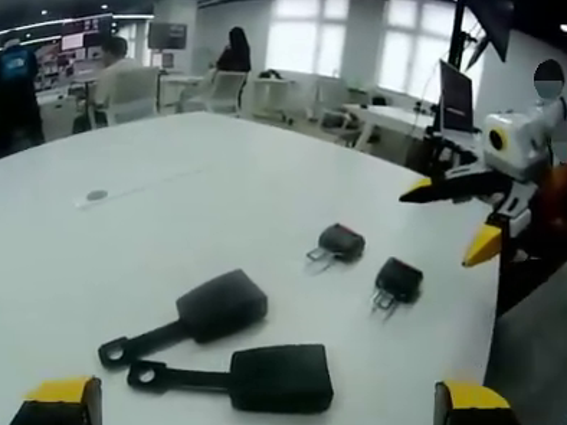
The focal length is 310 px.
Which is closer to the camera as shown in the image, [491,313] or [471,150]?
[491,313]

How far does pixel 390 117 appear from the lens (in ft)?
6.553

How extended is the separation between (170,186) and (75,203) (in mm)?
179

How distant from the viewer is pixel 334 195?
567mm

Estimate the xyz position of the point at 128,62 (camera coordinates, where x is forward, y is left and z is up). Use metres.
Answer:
(2.237, 1.351, 1.381)

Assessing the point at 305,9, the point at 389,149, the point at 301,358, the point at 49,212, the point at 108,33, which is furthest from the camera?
the point at 305,9

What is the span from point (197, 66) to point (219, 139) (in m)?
5.425

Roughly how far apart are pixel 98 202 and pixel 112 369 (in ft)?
1.107

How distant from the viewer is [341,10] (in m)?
4.038

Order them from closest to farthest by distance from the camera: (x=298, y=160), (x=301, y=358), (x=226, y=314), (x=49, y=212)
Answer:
(x=301, y=358) → (x=226, y=314) → (x=49, y=212) → (x=298, y=160)

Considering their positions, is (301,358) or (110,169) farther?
(110,169)

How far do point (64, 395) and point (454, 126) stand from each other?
1065 mm

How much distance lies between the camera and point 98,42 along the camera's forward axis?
2.827m

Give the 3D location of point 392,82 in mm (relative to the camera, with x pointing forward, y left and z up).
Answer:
(3924, -1582, 1885)

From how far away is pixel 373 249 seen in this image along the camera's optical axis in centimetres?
41.5

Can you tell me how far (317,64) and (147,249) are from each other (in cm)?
493.5

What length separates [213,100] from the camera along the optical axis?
3163 mm

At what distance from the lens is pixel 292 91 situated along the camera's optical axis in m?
4.566

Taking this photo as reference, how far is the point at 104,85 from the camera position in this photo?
216.4 cm

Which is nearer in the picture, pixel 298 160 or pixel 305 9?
pixel 298 160

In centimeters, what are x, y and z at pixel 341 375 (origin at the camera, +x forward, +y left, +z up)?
(23.0, -5.2, -13.7)

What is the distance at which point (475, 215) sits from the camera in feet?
1.961

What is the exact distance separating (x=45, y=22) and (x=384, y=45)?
18.980 ft
